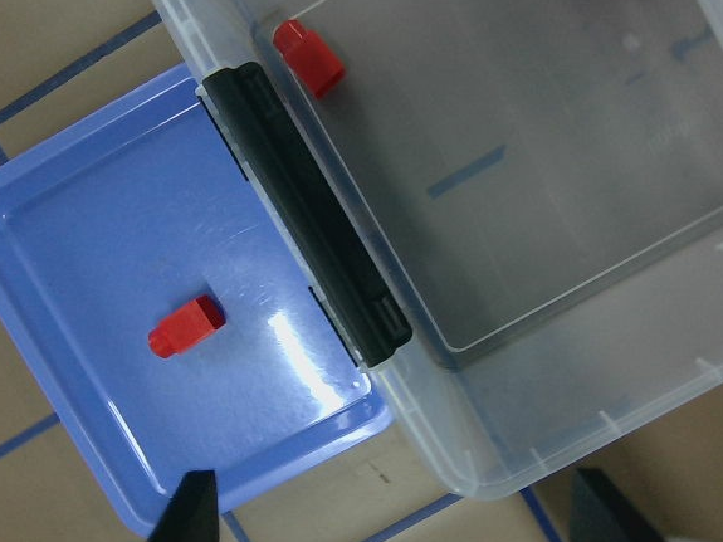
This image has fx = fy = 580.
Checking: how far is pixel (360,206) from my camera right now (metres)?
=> I'd say 0.481 metres.
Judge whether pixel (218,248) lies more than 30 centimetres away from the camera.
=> yes
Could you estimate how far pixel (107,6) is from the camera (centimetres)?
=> I'd say 47.5 centimetres.
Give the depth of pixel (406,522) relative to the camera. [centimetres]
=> Approximately 51.8 centimetres.
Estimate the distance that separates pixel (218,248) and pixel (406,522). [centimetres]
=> Approximately 29.2 centimetres.
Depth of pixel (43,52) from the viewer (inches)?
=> Roughly 18.9 inches from the viewpoint.
